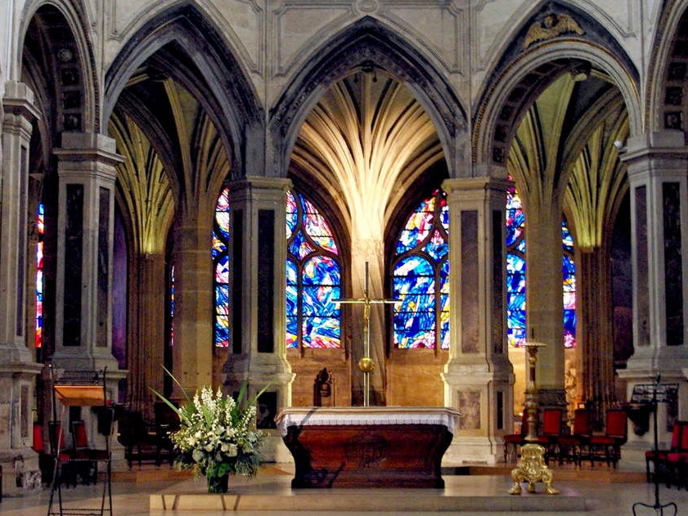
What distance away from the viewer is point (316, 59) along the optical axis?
1814 cm

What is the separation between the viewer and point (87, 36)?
15.8 metres

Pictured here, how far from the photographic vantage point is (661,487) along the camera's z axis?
535 inches

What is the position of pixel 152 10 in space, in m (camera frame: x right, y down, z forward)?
(-2.82, -3.65, 16.75)

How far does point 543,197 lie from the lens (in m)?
22.4

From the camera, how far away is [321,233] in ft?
85.5

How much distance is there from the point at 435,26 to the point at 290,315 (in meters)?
9.30

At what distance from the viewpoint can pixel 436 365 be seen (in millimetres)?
25285

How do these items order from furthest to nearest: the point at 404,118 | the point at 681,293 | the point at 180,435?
the point at 404,118 > the point at 681,293 > the point at 180,435

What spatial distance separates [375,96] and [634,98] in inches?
289

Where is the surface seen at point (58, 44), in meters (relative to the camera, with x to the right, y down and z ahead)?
(-3.91, -2.92, 15.56)

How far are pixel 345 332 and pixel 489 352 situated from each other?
822 centimetres

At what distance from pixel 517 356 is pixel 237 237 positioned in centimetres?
877

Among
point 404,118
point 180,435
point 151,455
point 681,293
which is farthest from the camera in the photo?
point 404,118

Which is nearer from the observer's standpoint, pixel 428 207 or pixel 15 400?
pixel 15 400

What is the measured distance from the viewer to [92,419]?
15447mm

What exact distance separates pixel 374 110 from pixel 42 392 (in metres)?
8.44

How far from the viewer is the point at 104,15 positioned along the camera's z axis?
16273 mm

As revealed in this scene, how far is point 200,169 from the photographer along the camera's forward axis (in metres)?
22.0

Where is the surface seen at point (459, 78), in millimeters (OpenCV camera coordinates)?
(1823, -2845, 18016)

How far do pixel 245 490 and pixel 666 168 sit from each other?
7.54 metres

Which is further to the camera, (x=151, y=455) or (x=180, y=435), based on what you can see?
(x=151, y=455)
